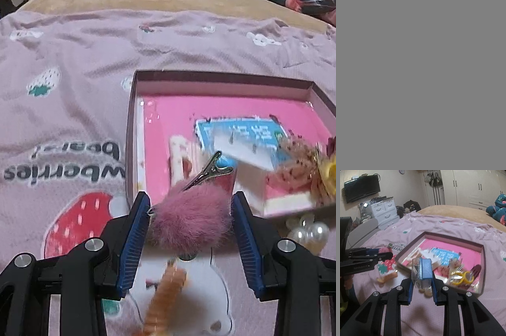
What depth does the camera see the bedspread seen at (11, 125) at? 27.1 cm
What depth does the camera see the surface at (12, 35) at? 44.1 cm
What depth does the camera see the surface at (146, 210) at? 11.4 cm
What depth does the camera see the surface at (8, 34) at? 44.8 cm
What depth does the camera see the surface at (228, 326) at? 16.3 cm
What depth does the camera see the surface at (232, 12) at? 68.4 cm
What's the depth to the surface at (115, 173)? 25.0 cm
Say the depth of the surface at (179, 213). 10.1 cm
